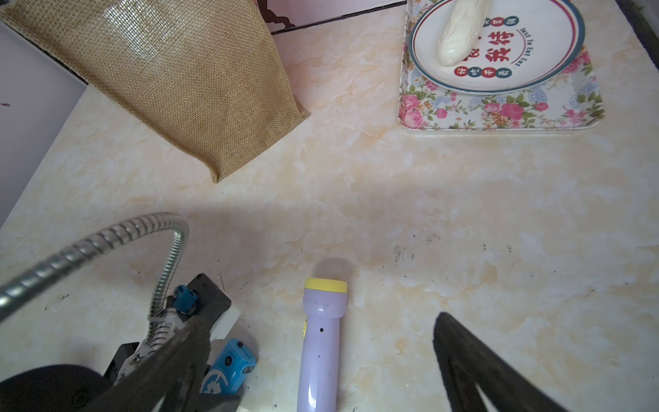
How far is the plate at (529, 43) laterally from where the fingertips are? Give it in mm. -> 282 mm right
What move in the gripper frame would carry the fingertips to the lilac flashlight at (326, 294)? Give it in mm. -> 3 mm right; 95 mm down; 104 mm forward
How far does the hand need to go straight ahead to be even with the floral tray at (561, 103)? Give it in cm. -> 23.7 cm
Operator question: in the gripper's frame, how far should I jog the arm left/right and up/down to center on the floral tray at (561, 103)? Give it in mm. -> 290 mm right; 58 mm up
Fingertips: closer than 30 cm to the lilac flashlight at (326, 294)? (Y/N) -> Y
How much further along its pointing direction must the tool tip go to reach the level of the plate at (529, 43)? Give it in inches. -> 12.1 in
